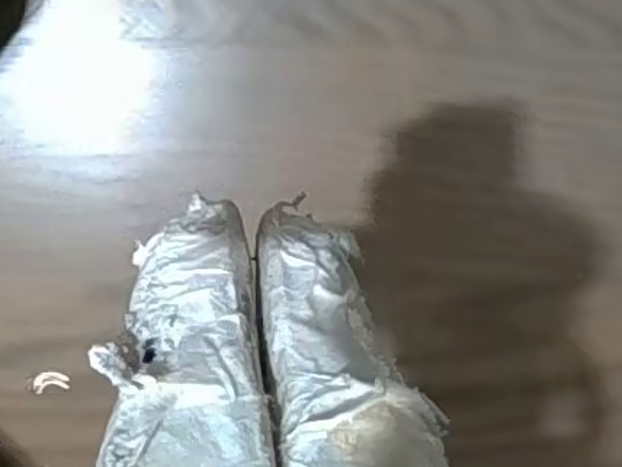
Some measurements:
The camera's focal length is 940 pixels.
How far away does the point at 551,195 sit from the point where this was shot, in centimeters? A rough figure will do.
approx. 55 centimetres
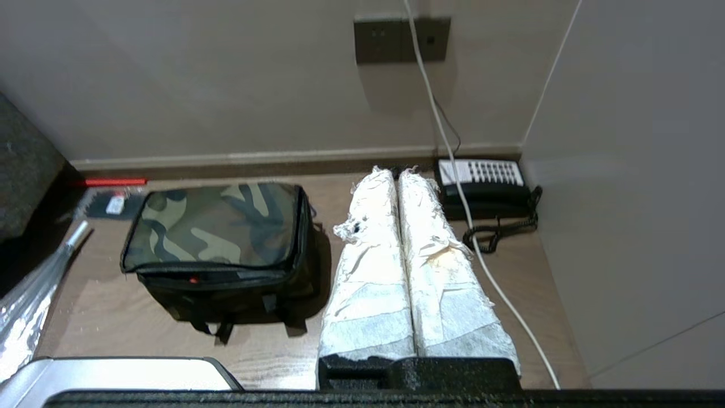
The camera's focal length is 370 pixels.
How far away does the point at 593,222 sit from the point where this was shot, in centimeters? A rough figure will do.
approx. 62 centimetres
